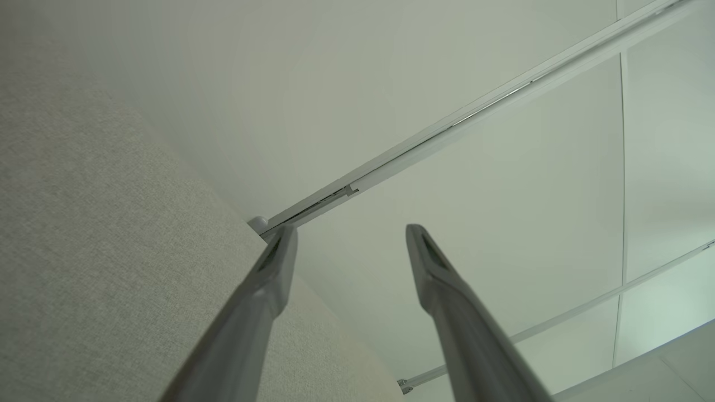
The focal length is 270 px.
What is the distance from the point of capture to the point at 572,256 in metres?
1.001

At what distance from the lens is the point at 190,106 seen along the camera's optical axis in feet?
1.925

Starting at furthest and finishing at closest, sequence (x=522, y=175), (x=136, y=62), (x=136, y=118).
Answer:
(x=522, y=175)
(x=136, y=62)
(x=136, y=118)

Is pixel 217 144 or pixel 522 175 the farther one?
pixel 522 175

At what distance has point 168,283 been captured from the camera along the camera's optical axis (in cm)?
22.9

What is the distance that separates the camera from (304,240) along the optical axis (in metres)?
0.811

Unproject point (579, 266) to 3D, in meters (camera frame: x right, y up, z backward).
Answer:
(0.854, -0.203, -1.035)

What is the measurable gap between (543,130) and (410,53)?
0.434 meters

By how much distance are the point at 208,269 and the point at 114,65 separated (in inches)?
21.65

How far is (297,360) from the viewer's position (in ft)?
1.115

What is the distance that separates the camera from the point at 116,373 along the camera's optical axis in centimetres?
16.2

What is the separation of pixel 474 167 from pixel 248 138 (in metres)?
0.600

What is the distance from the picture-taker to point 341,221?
796 millimetres

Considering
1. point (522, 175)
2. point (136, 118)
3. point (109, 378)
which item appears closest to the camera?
point (109, 378)

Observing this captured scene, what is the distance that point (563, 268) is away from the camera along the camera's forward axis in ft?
3.369

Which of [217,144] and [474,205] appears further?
[474,205]

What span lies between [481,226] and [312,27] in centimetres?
72.5

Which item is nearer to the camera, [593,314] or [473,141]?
[473,141]

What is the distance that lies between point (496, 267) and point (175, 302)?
0.999 metres

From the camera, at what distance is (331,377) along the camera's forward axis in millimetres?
401

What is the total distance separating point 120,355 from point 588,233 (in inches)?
49.28

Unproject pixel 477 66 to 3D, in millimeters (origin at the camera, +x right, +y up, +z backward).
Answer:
(279, 347, -634)

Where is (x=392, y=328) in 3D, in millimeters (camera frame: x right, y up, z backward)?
(134, -454, -1074)
